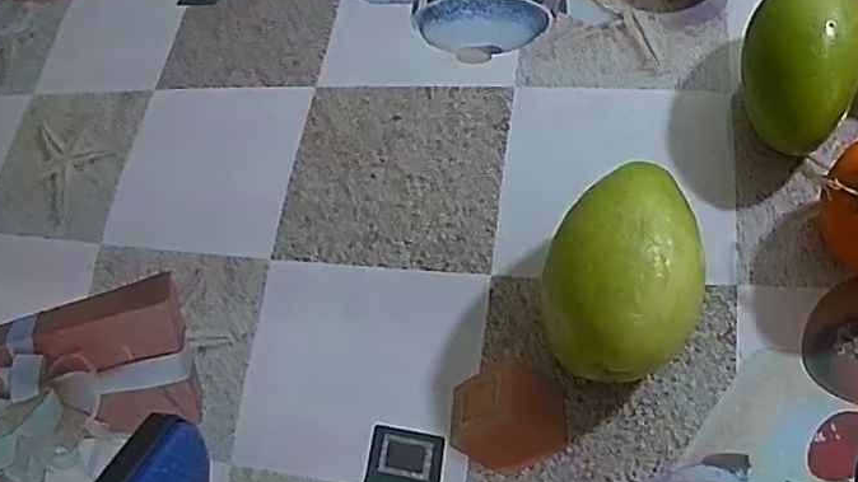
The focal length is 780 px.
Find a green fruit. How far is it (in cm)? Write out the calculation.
Pixel: (621, 280)
Endpoints: (623, 165), (623, 380)
Span in the image = 380 - 165 = 215 px
True span ~ 5.2 cm
Depth = focal length * true span / span in the image = 780 * 5.2 / 215 = 18.9 cm
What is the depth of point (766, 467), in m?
0.180
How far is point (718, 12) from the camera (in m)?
0.247
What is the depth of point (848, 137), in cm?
22.0
